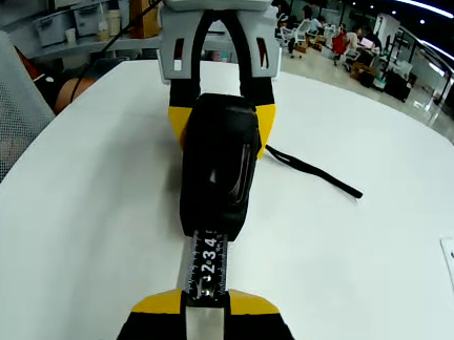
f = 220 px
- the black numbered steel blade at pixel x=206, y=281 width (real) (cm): 2.1
